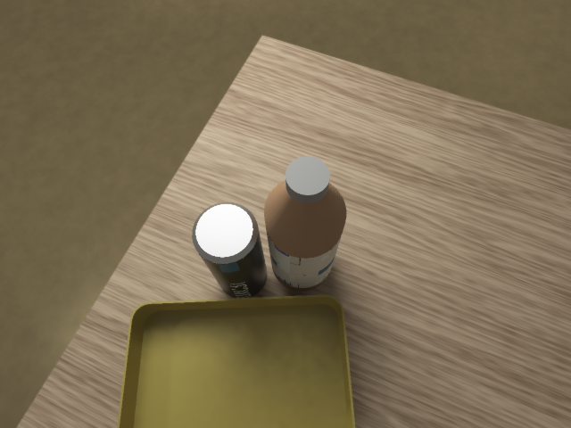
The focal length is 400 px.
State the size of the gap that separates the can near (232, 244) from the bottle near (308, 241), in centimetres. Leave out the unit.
0.6
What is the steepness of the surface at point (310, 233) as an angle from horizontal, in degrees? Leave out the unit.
62
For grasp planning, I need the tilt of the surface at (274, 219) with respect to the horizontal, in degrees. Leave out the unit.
62
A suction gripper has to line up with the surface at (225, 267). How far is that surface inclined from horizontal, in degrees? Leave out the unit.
89
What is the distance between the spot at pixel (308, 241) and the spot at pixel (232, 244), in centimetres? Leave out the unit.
5.9
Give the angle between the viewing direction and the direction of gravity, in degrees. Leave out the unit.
24
